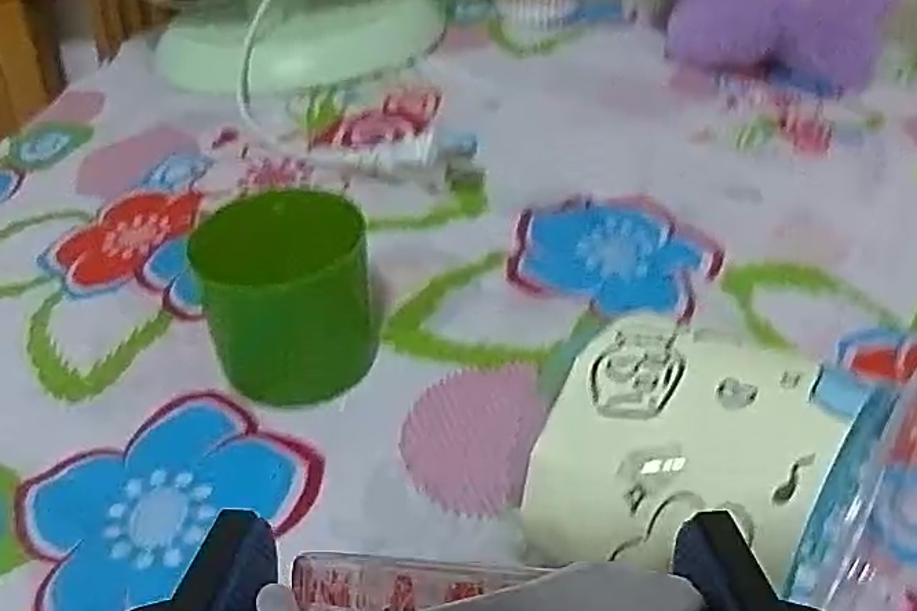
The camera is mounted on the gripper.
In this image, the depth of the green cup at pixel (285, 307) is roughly 22.2 cm.
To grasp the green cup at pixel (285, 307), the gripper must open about 4.7 cm.
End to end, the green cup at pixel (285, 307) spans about 6.6 cm.
